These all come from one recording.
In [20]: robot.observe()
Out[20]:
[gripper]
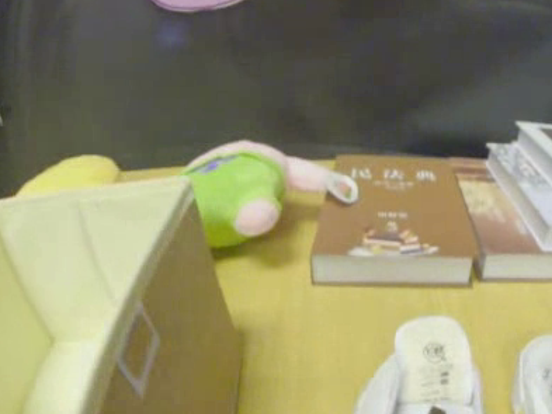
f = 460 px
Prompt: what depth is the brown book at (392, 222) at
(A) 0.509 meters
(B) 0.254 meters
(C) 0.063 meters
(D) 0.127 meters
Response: A

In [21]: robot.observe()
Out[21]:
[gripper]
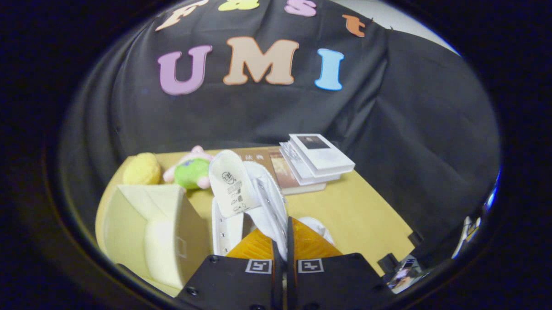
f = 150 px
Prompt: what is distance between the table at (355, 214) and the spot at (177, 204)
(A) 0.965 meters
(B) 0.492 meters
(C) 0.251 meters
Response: B

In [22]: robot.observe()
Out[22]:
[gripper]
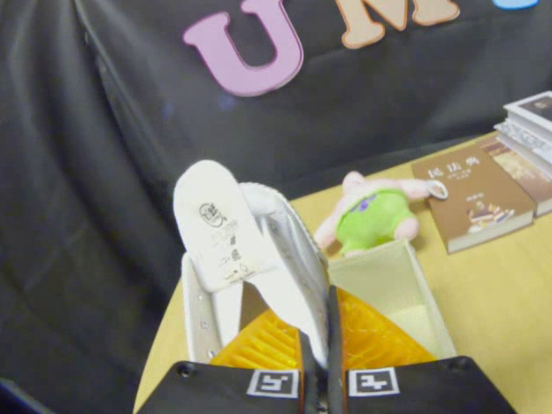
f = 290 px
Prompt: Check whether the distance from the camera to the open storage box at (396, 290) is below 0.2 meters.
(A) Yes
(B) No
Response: B

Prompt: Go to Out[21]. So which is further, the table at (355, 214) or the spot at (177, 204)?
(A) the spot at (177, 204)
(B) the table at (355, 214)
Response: B

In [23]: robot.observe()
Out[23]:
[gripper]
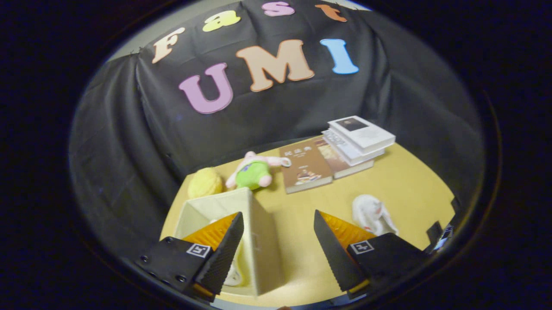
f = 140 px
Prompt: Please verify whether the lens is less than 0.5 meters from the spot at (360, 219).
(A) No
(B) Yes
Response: B

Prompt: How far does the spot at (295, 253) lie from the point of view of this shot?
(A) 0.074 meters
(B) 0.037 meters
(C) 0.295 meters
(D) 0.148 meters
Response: C

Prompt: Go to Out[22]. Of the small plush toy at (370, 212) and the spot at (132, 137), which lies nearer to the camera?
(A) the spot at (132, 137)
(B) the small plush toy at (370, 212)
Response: B

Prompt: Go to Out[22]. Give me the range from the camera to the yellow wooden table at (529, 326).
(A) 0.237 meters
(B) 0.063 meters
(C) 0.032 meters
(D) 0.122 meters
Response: A

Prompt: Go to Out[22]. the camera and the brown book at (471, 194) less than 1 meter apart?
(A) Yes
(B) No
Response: A

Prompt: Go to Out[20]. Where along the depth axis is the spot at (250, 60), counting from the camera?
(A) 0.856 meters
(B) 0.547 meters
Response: A

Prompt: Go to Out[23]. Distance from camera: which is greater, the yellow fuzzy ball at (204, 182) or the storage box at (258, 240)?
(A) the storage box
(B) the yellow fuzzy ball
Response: B

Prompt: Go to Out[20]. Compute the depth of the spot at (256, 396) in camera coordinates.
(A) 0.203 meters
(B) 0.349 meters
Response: B

